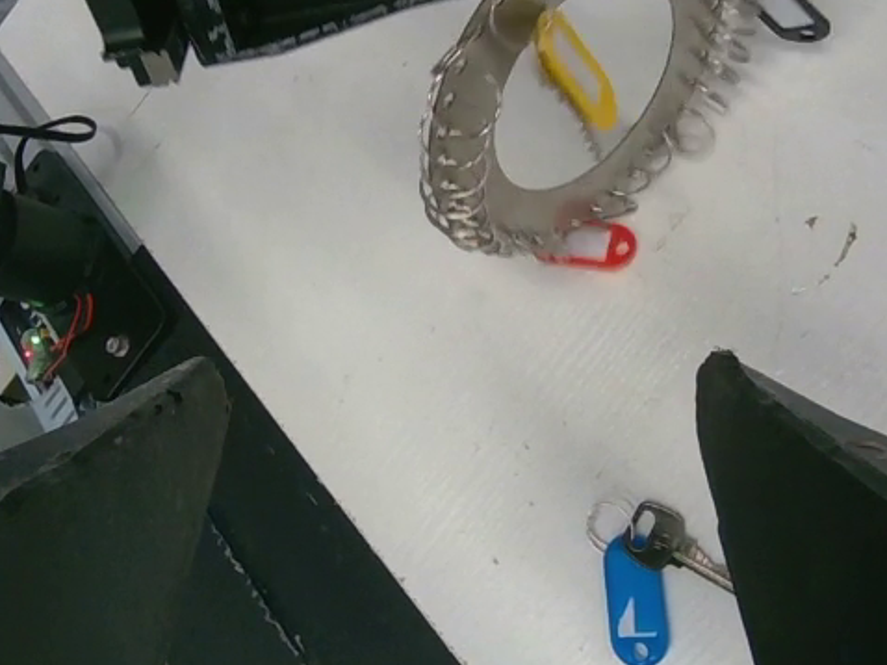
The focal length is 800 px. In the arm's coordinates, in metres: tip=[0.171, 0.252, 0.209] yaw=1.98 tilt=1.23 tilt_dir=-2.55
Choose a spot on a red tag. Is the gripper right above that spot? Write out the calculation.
Red tag: pixel (618, 234)
Going straight down, the gripper lands at: (692, 457)
Gap right in the image: about -0.023 m
Gap up in the image: about 0.097 m
Image right, in the arm's axes = (cos(yaw), sin(yaw)) = (cos(1.98), sin(1.98)) = (-0.398, 0.917)
Image up, in the arm's axes = (-sin(yaw), cos(yaw)) = (-0.917, -0.398)
Move = gap right * image right + gap up * image up = -0.023 * (-0.398, 0.917) + 0.097 * (-0.917, -0.398) = (-0.080, -0.060) m
Goal = tip + move = (0.171, 0.252) + (-0.080, -0.060) = (0.091, 0.192) m
Distance to move = sqrt((-0.080)^2 + (-0.060)^2) = 0.100 m
Lined up (within 0.02 m)? 0.100 >= 0.02, so no
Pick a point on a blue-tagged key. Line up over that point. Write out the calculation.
Blue-tagged key: pixel (635, 587)
Going straight down, the gripper lands at: (692, 457)
Gap right in the image: about -0.026 m
Gap up in the image: about -0.049 m
Image right, in the arm's axes = (cos(yaw), sin(yaw)) = (cos(1.98), sin(1.98)) = (-0.398, 0.917)
Image up, in the arm's axes = (-sin(yaw), cos(yaw)) = (-0.917, -0.398)
Move = gap right * image right + gap up * image up = -0.026 * (-0.398, 0.917) + (-0.049) * (-0.917, -0.398) = (0.055, -0.004) m
Goal = tip + move = (0.171, 0.252) + (0.055, -0.004) = (0.226, 0.248) m
Distance to move = sqrt(0.055^2 + (-0.004)^2) = 0.055 m
Lined up before moving (within 0.02 m)? 0.055 >= 0.02, so no
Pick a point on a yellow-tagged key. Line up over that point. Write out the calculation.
Yellow-tagged key: pixel (576, 75)
Going straight down, the gripper lands at: (692, 457)
Gap right in the image: about -0.039 m
Gap up in the image: about 0.182 m
Image right, in the arm's axes = (cos(yaw), sin(yaw)) = (cos(1.98), sin(1.98)) = (-0.398, 0.917)
Image up, in the arm's axes = (-sin(yaw), cos(yaw)) = (-0.917, -0.398)
Move = gap right * image right + gap up * image up = -0.039 * (-0.398, 0.917) + 0.182 * (-0.917, -0.398) = (-0.151, -0.108) m
Goal = tip + move = (0.171, 0.252) + (-0.151, -0.108) = (0.020, 0.144) m
Distance to move = sqrt((-0.151)^2 + (-0.108)^2) = 0.186 m
Lined up before moving (within 0.02 m)? 0.186 >= 0.02, so no
